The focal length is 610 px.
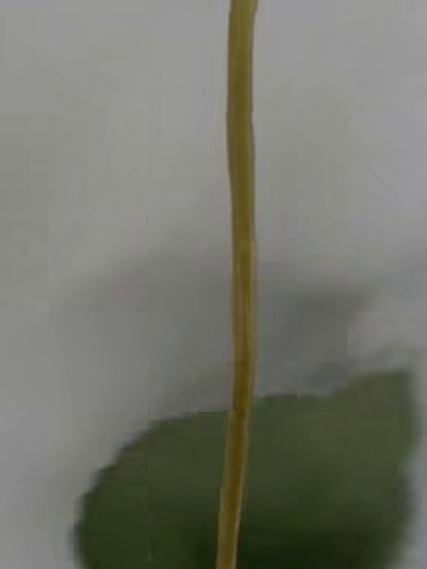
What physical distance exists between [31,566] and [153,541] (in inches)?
1.85

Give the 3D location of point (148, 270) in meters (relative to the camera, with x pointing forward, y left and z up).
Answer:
(0.156, 0.016, 0.003)

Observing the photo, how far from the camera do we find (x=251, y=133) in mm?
137

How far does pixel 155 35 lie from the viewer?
0.130 m

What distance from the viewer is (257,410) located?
0.575ft

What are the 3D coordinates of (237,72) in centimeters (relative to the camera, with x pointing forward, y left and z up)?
(13.1, -0.5, 4.5)

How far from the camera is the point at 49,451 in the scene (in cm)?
18.6

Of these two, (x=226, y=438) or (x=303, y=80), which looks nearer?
(x=303, y=80)

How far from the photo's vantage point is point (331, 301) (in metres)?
0.158

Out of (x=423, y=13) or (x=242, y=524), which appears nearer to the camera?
(x=423, y=13)

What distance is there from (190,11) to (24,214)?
0.061m

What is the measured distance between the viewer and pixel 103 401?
176mm

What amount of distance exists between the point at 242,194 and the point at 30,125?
0.165 ft

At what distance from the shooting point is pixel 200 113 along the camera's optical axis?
13.7 centimetres

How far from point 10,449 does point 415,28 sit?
158mm

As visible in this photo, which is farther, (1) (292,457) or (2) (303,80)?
(1) (292,457)

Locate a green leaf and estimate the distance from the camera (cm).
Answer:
[315,501], 19.2 cm

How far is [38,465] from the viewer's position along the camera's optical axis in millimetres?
189
